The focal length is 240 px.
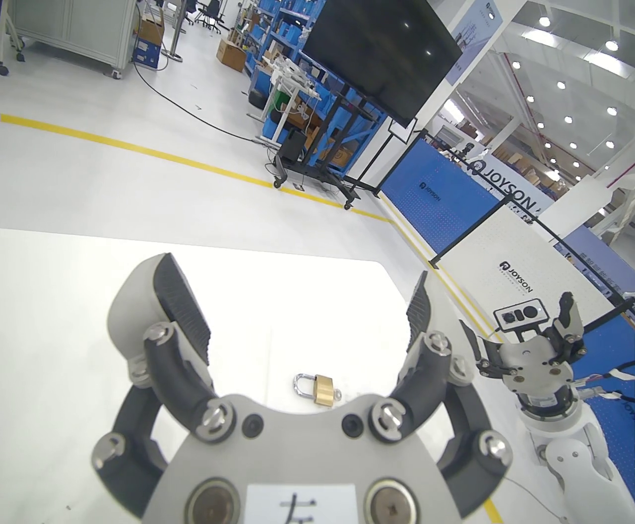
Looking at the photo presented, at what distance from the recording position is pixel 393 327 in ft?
2.06

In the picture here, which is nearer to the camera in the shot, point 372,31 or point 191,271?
point 191,271

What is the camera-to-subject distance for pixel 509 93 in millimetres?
5560

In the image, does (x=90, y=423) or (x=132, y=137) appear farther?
(x=132, y=137)

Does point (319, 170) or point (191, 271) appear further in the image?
point (319, 170)

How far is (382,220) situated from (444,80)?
178.7 cm

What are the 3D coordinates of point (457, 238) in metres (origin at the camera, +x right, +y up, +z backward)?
(1.847, 0.286, -2.905)

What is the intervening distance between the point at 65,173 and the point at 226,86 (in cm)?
346.7

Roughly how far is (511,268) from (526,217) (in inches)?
36.18

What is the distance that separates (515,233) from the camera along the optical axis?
2455mm

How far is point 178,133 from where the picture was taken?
6.724ft

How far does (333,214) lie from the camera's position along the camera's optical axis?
259.1 centimetres

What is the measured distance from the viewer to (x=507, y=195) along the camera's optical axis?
250.6 centimetres

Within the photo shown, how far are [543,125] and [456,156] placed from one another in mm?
5364

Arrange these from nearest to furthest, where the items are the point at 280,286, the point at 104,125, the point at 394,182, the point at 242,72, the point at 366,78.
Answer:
1. the point at 280,286
2. the point at 104,125
3. the point at 366,78
4. the point at 394,182
5. the point at 242,72

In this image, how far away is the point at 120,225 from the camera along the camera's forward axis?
1.20m

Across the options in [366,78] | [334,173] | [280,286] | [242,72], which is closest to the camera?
[280,286]

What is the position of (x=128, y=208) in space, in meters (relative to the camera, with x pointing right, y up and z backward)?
(-1.010, 0.298, -1.286)

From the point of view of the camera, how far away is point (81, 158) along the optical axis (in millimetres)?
1320

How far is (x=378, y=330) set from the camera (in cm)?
58.5

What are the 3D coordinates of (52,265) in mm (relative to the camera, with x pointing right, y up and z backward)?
(-346, -5, -297)

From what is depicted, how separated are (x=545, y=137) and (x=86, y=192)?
9.14m

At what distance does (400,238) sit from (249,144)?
7.294ft
